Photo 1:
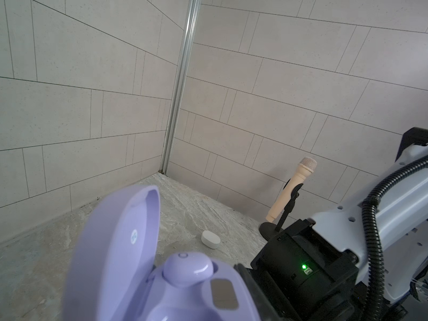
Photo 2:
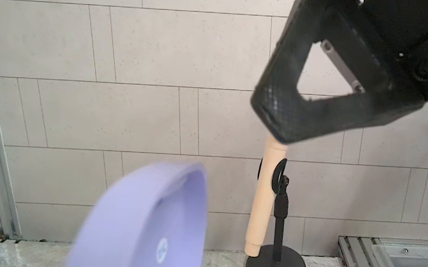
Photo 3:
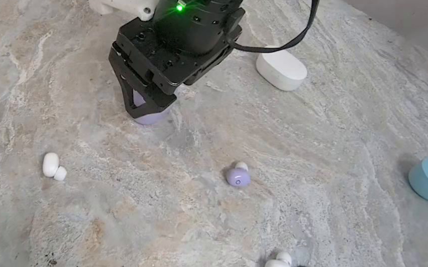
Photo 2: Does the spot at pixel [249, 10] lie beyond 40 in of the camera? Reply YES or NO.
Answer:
NO
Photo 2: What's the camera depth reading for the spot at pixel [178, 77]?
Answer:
24.6 in
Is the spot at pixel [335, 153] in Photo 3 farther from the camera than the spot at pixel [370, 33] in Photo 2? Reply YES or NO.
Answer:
YES
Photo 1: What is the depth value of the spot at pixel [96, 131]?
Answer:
20.2 in
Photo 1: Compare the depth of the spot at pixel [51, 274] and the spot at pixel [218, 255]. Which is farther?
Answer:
the spot at pixel [218, 255]
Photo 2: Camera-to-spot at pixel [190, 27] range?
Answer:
23.4 in
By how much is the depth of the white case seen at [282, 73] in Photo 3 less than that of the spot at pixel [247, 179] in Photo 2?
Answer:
9.0 in
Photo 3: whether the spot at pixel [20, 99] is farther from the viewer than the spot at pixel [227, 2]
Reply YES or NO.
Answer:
YES
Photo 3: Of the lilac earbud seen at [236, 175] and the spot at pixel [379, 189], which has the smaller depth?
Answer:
the lilac earbud seen at [236, 175]
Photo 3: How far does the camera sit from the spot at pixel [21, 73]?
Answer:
13.4 in
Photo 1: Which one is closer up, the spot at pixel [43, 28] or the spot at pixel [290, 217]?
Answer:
the spot at pixel [43, 28]
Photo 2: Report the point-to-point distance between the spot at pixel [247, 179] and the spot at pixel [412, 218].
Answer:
14.9 in
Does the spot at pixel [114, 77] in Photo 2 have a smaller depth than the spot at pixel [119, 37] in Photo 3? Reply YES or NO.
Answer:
NO
